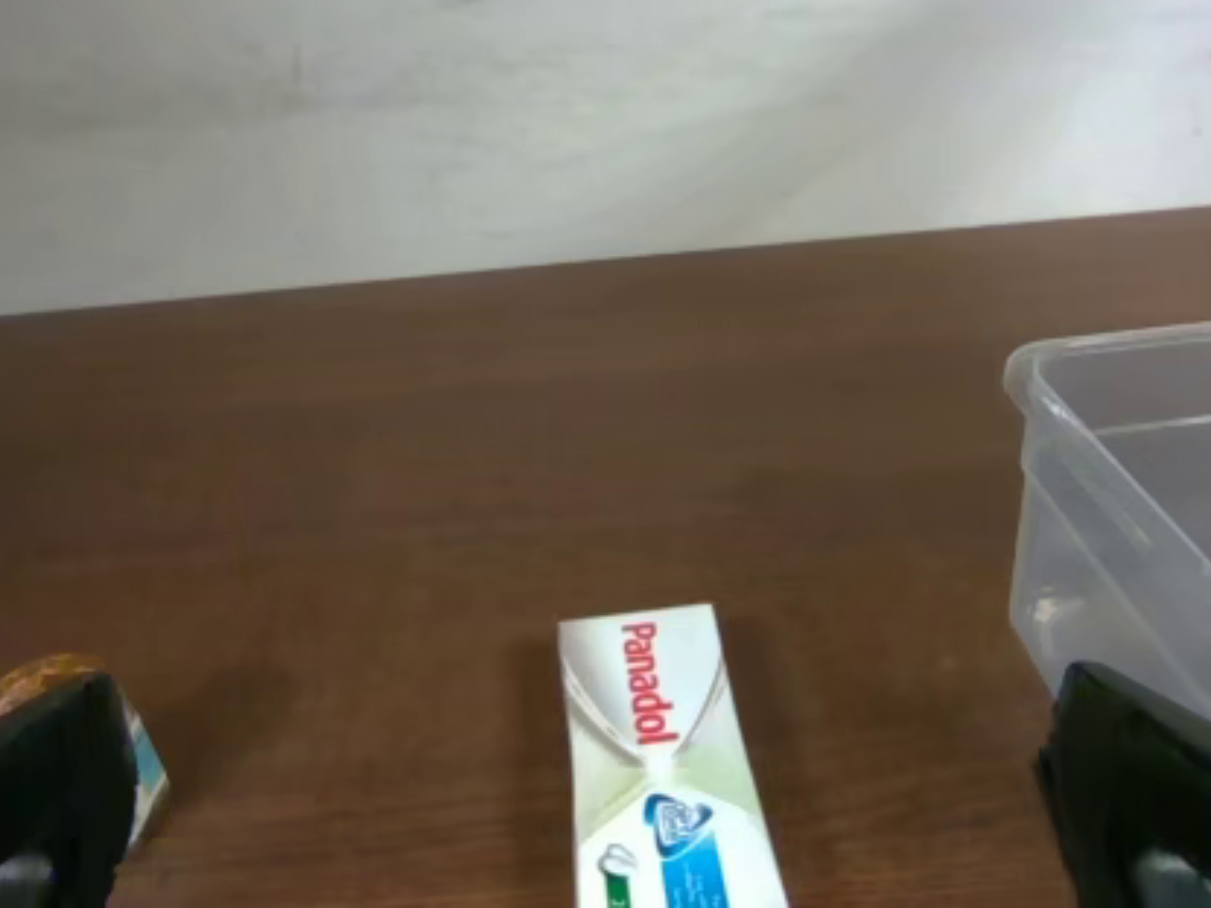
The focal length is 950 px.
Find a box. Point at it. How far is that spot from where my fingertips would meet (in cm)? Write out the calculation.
Where the fingertips would meet: at (588, 720), depth ≈ 9.5 cm
Box: at (669, 816), depth ≈ 23.9 cm
Ahead = object depth - fingertip depth = 23.9 - 9.5 = 14.4 cm
Right of the fingertips ≈ 1.9 cm
Down from the fingertips ≈ 7.5 cm
Total distance = sqrt(ahead^2 + right^2 + down^2) = sqrt(14.4^2 + 1.9^2 + 7.5^2) = 16.3 cm
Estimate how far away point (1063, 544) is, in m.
0.28
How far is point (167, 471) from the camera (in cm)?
43.9
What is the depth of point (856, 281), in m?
0.56
